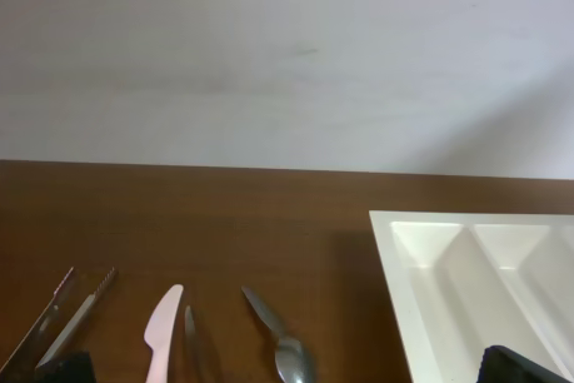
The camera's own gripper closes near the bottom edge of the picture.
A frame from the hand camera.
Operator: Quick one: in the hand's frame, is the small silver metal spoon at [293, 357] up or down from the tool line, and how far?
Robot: down 13.8cm
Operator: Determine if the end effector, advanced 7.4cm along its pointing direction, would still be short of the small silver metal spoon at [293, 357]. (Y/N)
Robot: Y
